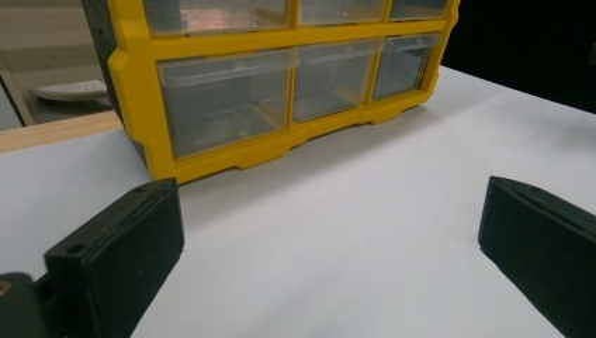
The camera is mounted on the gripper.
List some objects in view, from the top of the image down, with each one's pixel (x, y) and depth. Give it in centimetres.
- yellow drawer organizer: [203, 88]; 23.4 cm
- white plastic object: [86, 90]; 115.3 cm

